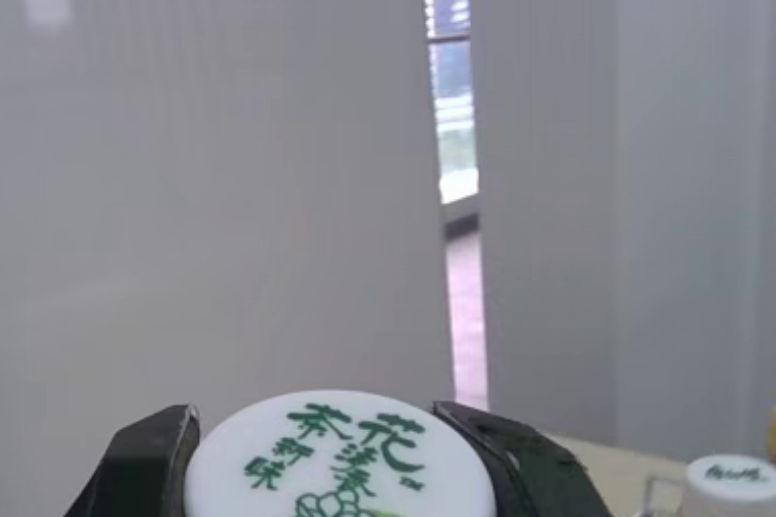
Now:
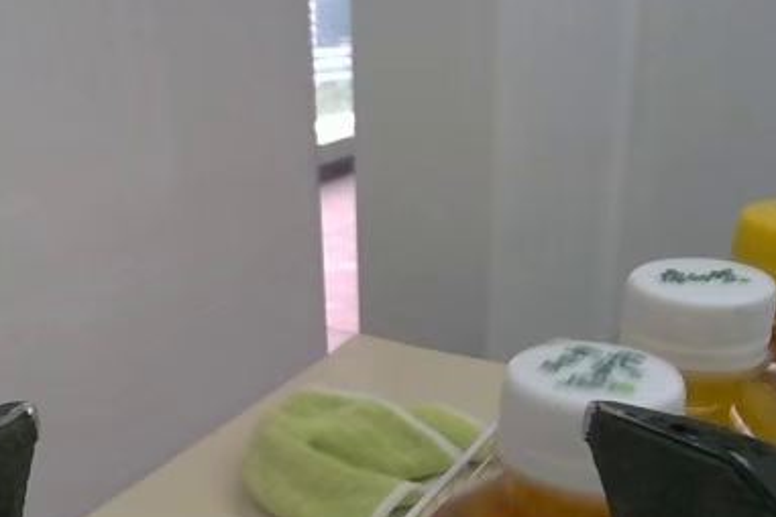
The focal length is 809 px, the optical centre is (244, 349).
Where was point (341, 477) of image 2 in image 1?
out of view
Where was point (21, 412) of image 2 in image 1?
on the gripper
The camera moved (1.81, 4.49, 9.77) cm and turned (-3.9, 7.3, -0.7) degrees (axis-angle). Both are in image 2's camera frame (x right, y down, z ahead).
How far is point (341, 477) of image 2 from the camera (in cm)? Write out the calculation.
Same point in image 1: out of view, so can't triangulate
Depth by eye ≈ 56.3 cm
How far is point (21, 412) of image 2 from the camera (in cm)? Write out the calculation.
Same point in image 1: it moves with the camera, so can't triangulate
Depth by eye ≈ 9.6 cm
